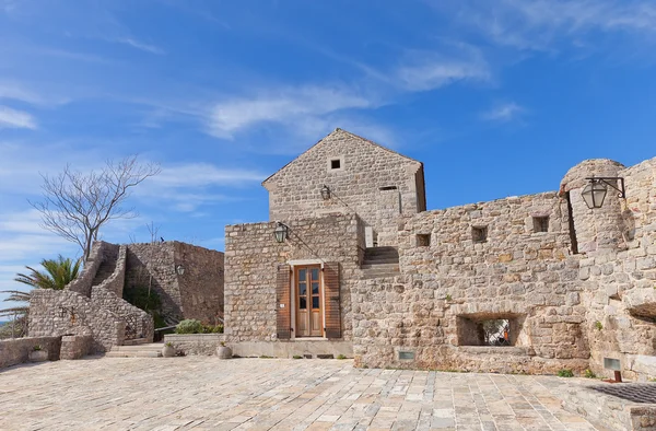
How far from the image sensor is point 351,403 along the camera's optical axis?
639 cm

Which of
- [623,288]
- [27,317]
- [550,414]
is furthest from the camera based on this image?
[27,317]

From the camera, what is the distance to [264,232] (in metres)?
13.0

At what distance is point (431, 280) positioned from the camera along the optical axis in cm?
955

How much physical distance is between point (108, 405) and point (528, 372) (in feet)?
22.7

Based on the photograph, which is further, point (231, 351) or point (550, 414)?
point (231, 351)

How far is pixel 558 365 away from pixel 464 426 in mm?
3972

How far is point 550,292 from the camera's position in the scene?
849 cm

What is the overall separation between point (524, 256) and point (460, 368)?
245 centimetres

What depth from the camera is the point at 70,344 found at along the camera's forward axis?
45.6 feet

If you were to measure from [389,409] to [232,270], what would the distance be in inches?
314

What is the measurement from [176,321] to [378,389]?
42.1ft

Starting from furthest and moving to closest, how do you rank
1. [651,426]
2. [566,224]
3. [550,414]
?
1. [566,224]
2. [550,414]
3. [651,426]

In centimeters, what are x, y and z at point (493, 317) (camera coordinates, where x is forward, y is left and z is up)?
(920, -324, -200)

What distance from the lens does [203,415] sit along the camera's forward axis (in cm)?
592

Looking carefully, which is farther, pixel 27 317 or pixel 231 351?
pixel 27 317

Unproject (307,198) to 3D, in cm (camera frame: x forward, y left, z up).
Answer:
(1778, 76, 64)

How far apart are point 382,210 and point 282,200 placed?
3.90m

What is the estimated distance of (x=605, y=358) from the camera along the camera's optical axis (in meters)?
7.59

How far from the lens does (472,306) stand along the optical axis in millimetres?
9070

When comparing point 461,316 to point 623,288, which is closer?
point 623,288

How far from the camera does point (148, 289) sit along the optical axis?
61.6ft

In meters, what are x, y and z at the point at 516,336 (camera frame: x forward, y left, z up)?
(8.88, -3.56, -2.28)
